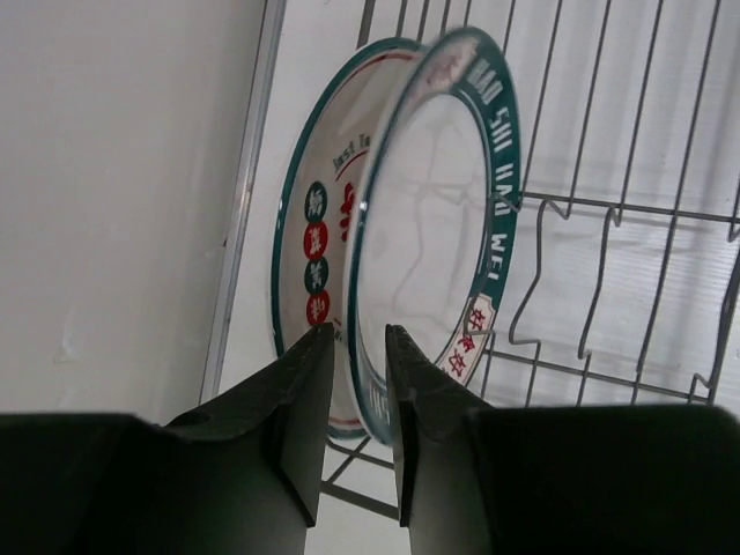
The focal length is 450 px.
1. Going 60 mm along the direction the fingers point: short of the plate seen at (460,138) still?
yes
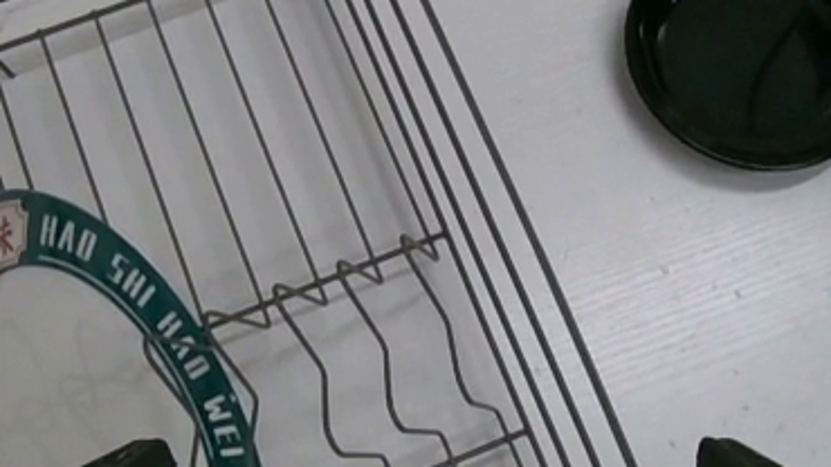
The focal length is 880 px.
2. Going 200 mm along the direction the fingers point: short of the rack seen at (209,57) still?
yes
